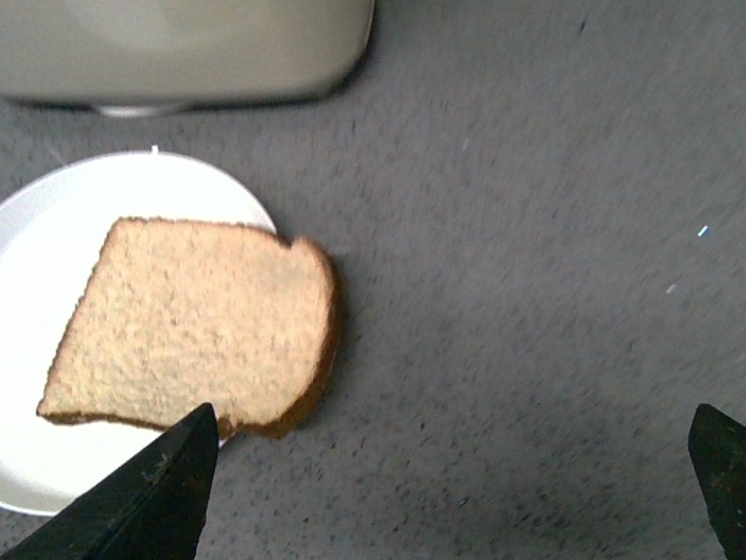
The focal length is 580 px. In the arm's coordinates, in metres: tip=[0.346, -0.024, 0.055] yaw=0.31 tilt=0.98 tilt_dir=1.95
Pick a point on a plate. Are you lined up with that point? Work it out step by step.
Plate: pixel (9, 287)
Spot straight below the gripper: (449, 511)
Gap right in the image ≈ -0.231 m
Gap up in the image ≈ 0.110 m
Image right, in the arm's axes = (cos(yaw), sin(yaw)) = (cos(0.31), sin(0.31)) = (0.952, 0.305)
Image up, in the arm's axes = (-sin(yaw), cos(yaw)) = (-0.305, 0.952)
Move = gap right × image right + gap up × image up = -0.231 × (0.952, 0.305) + 0.110 × (-0.305, 0.952) = (-0.253, 0.034) m
New position = tip + move = (0.346, -0.024) + (-0.253, 0.034) = (0.093, 0.010) m
Distance to move = √((-0.253)² + 0.034²) = 0.255 m
Lined up (within 0.02 m)? 0.255 ≥ 0.02, so no
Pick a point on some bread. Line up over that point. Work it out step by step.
Bread: pixel (198, 312)
Spot straight below the gripper: (449, 511)
Gap right in the image ≈ -0.114 m
Gap up in the image ≈ 0.084 m
Image right, in the arm's axes = (cos(yaw), sin(yaw)) = (cos(0.31), sin(0.31)) = (0.952, 0.305)
Image up, in the arm's axes = (-sin(yaw), cos(yaw)) = (-0.305, 0.952)
Move = gap right × image right + gap up × image up = -0.114 × (0.952, 0.305) + 0.084 × (-0.305, 0.952) = (-0.134, 0.045) m
New position = tip + move = (0.346, -0.024) + (-0.134, 0.045) = (0.212, 0.021) m
Distance to move = √((-0.134)² + 0.045²) = 0.141 m
Lined up already (within 0.02 m)? 0.141 ≥ 0.02, so no
